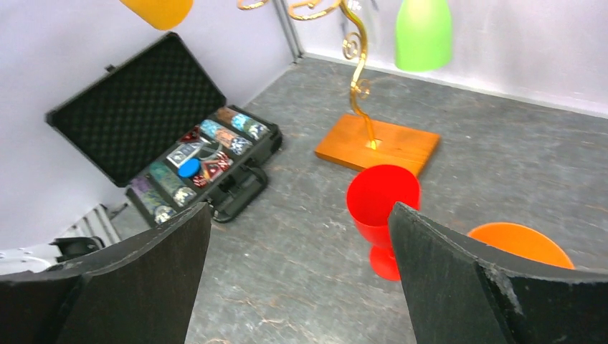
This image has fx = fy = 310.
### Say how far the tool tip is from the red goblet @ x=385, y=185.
0.255m away.

